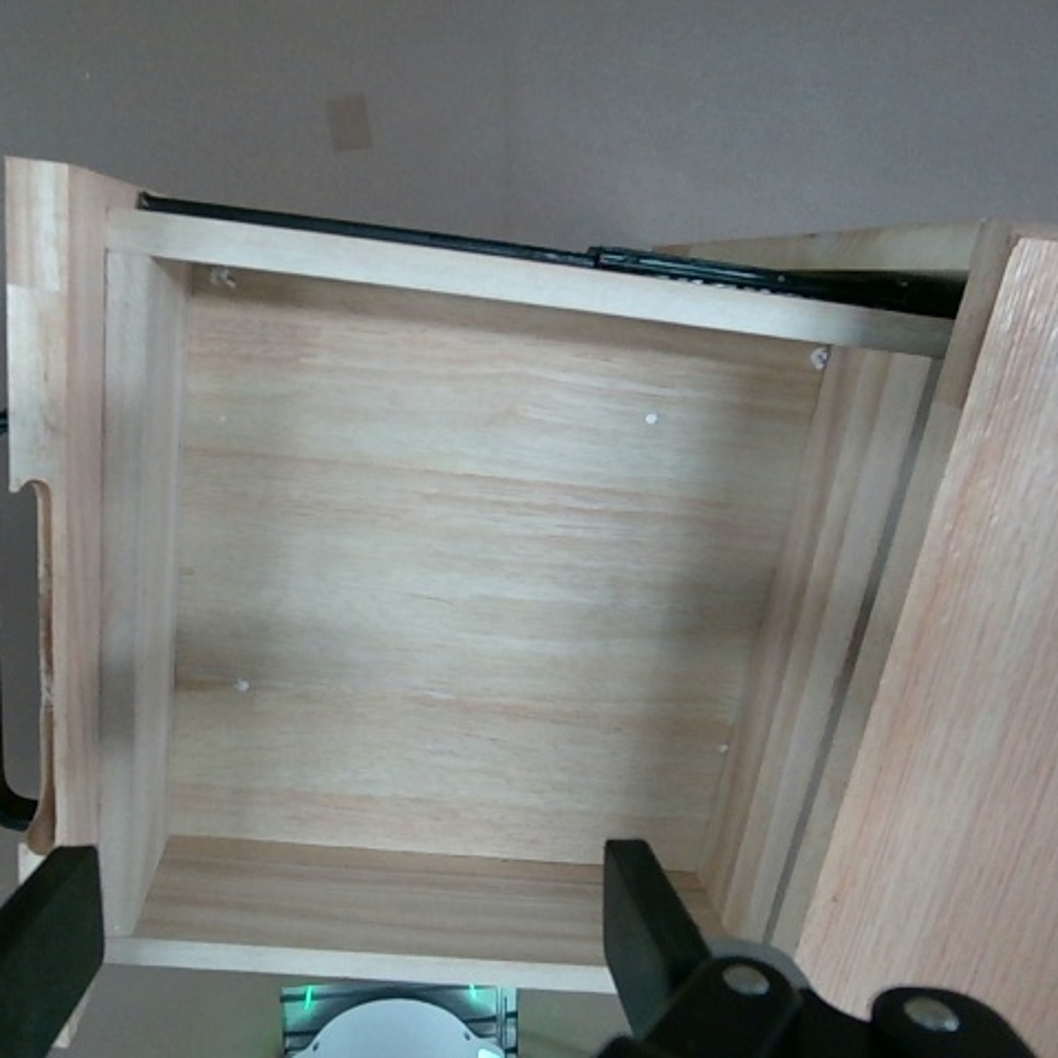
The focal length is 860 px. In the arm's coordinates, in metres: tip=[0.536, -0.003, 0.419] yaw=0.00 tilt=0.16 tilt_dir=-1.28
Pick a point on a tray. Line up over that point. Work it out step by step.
Tray: pixel (470, 620)
Spot straight below the gripper: (355, 511)
Gap right in the image ≈ 0.049 m
Gap up in the image ≈ -0.051 m
Image right, in the arm's axes = (cos(yaw), sin(yaw)) = (cos(0.00), sin(0.00)) = (1.000, 0.000)
Image up, in the arm's axes = (-sin(yaw), cos(yaw)) = (0.000, 1.000)
Move = gap right · image right + gap up · image up = 0.049 · (1.000, 0.000) + (-0.051) · (0.000, 1.000) = (0.049, -0.051) m
New position = tip + move = (0.536, -0.003) + (0.049, -0.051) = (0.585, -0.054) m
Distance to move = √(0.049² + (-0.051)²) = 0.071 m
Lined up already (within 0.02 m)? 0.071 ≥ 0.02, so no
